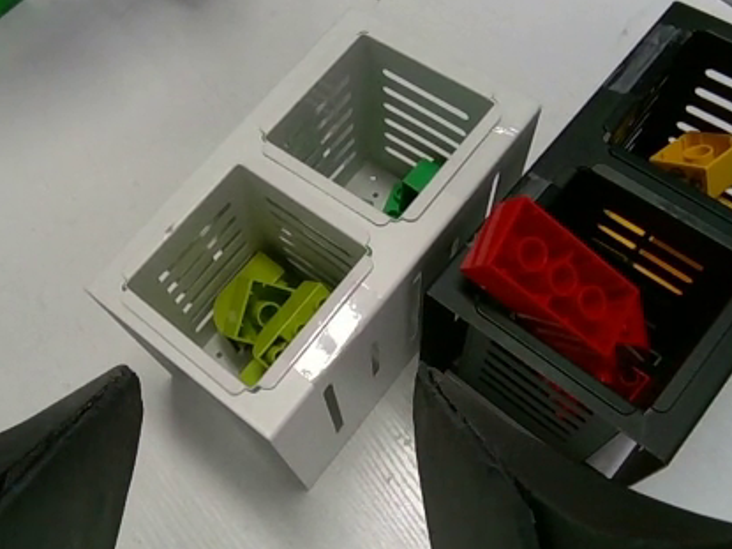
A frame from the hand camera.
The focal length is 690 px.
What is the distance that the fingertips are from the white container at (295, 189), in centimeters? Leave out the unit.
16.4

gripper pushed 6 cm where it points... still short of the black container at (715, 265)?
yes

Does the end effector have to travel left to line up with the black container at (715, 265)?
no

